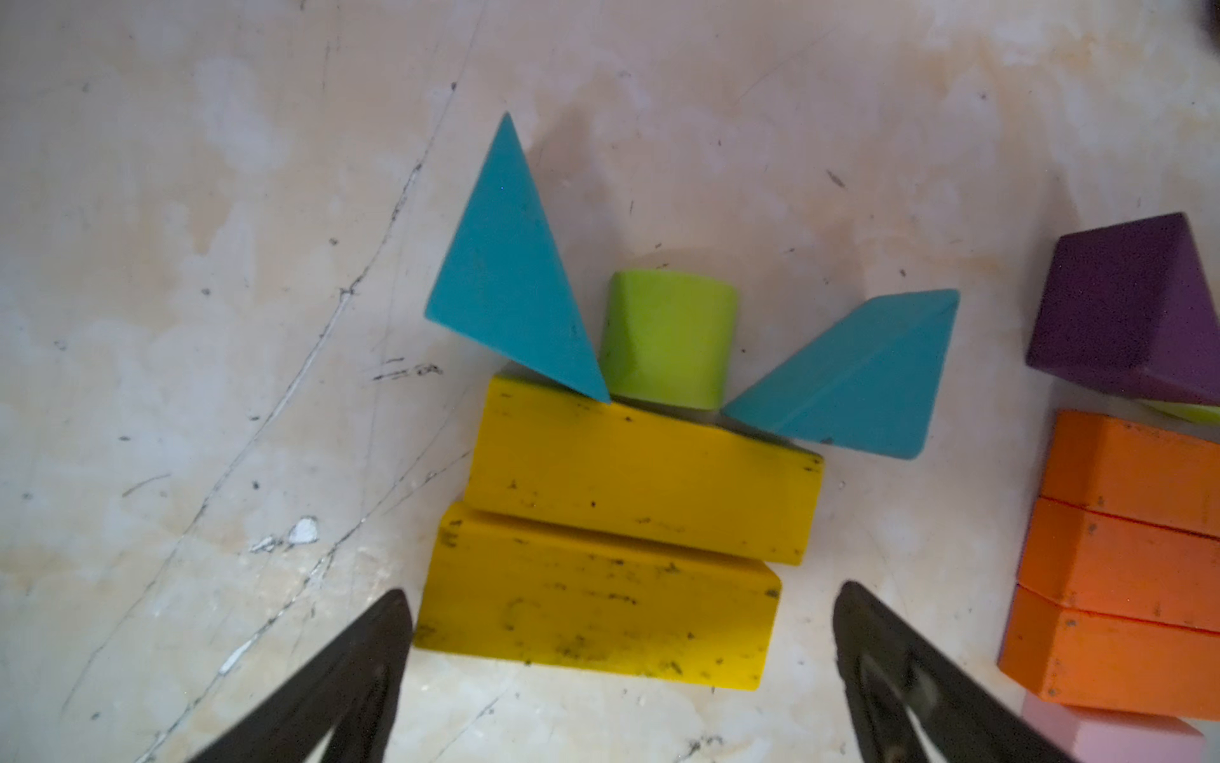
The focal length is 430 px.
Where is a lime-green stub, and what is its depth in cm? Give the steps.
Position in the image: (666, 337)
Opposite edges: (603, 334), (729, 353)
Apparent size = √((729 - 603)² + (353 - 334)²) = 127 px
Actual size ≈ 3.3 cm
Distance from the camera = focal length · actual size / apparent size = 430 · 3.3 / 127 = 11.2 cm
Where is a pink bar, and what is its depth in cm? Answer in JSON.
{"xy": [1116, 733], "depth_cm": 14.1}
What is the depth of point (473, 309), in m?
0.083
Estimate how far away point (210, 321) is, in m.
0.100
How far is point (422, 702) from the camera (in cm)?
11.3
